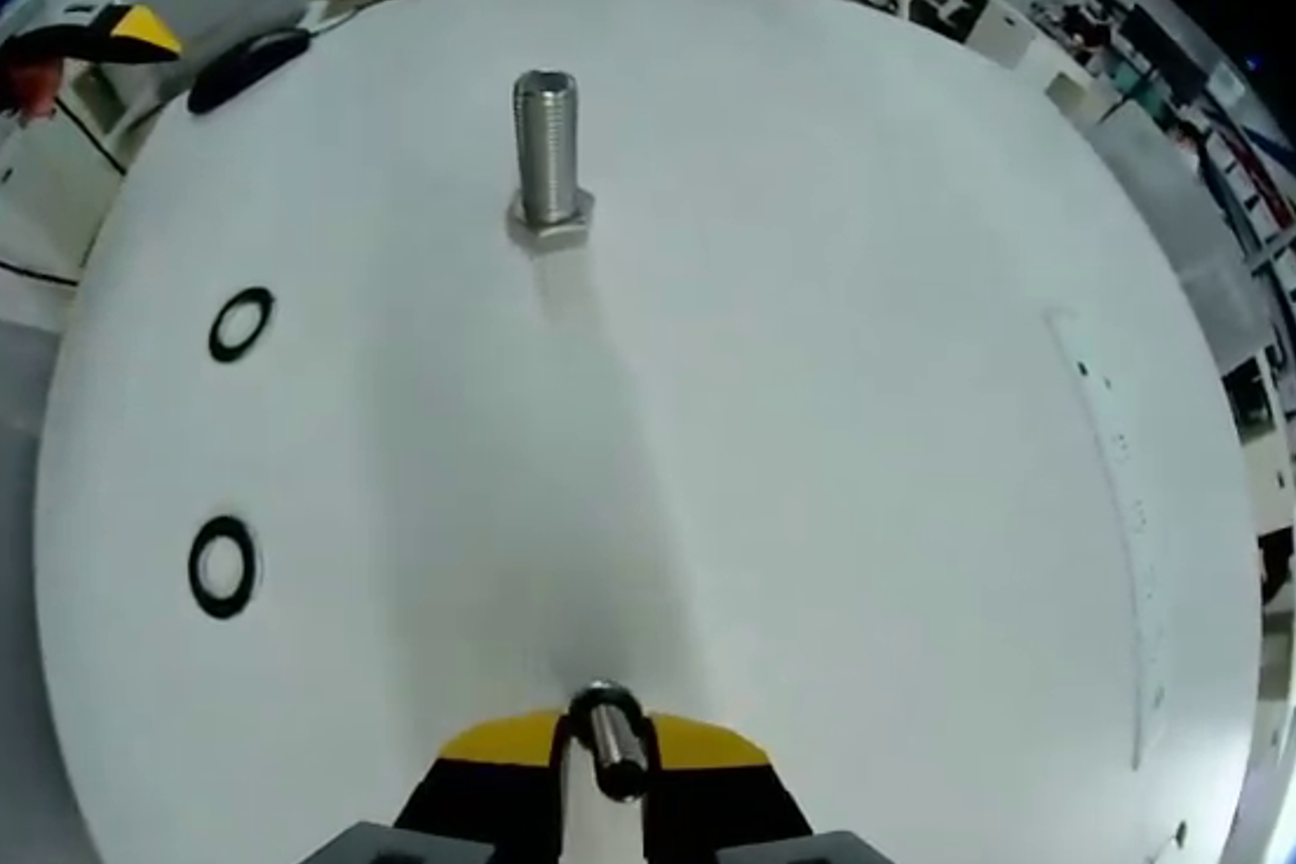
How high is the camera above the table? about 5.6 inches
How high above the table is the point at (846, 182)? about 0.0 inches
